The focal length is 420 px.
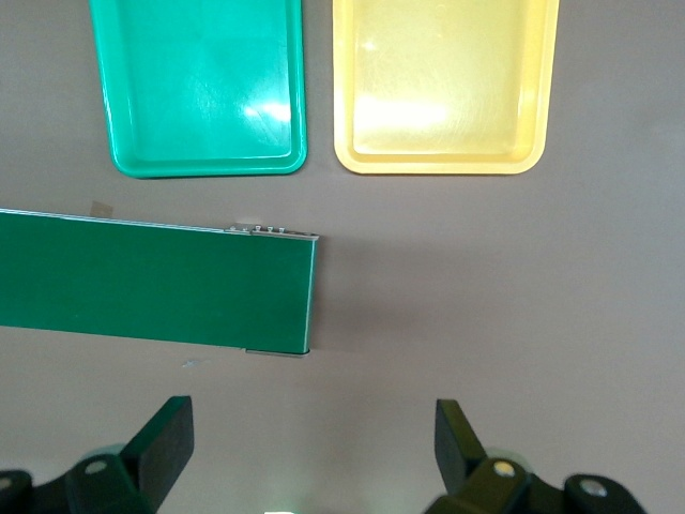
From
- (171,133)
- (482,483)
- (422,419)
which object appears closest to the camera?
(482,483)

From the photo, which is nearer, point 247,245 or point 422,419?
point 247,245

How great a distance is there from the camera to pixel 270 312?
20.72 inches

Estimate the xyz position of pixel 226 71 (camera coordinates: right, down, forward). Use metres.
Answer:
(-0.152, -0.240, 0.526)

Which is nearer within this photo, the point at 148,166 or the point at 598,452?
the point at 148,166

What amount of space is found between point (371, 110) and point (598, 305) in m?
0.421

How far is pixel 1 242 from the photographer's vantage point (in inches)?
19.94

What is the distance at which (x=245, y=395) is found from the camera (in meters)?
0.625

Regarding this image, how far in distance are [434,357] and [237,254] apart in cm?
31.8

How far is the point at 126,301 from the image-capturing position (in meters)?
0.521

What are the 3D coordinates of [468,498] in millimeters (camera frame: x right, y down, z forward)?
(27, 53, 92)

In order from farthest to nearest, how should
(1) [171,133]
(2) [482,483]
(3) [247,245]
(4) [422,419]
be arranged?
(4) [422,419] → (1) [171,133] → (3) [247,245] → (2) [482,483]

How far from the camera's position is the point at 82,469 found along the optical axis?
103 millimetres

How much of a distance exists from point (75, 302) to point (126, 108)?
0.258 m

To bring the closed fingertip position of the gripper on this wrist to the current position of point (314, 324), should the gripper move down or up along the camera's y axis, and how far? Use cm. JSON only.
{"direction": "down", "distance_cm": 3.6}

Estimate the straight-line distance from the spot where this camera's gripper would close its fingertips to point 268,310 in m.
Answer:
0.372

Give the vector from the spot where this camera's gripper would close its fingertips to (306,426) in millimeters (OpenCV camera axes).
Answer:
(-49, 199, 472)

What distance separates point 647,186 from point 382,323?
402 millimetres

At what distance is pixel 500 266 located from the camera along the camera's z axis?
1.892 ft

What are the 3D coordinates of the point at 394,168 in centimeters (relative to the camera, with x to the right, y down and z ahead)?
(6.3, -11.5, 52.8)

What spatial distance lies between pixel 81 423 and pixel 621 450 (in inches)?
33.06

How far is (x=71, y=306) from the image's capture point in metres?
0.522

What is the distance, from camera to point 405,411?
62.8cm

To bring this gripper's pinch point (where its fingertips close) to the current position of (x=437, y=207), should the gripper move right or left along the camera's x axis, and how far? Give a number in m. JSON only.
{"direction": "right", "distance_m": 0.135}

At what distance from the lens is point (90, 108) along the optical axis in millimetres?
539

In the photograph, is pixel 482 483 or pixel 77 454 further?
pixel 77 454

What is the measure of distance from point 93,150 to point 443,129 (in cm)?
46.6
